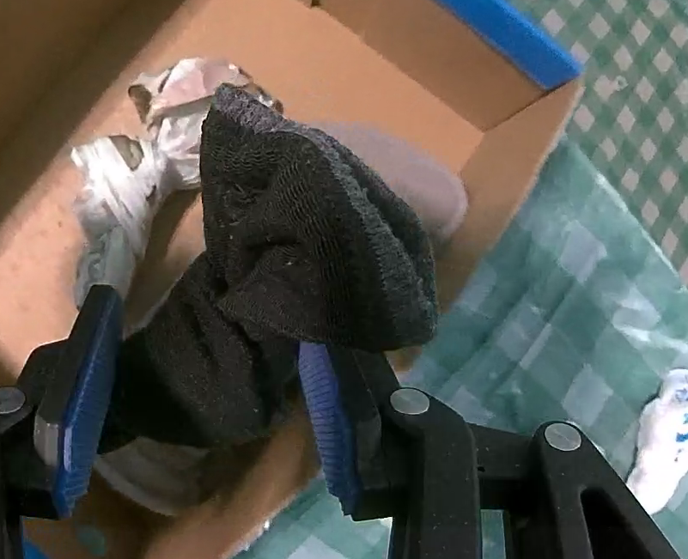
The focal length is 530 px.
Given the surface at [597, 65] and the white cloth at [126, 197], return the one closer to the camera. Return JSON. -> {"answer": "white cloth at [126, 197]"}
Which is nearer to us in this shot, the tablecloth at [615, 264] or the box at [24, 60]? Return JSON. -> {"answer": "box"}
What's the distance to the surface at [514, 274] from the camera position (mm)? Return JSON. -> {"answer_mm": 301}
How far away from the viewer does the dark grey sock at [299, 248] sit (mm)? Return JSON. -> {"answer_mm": 86}
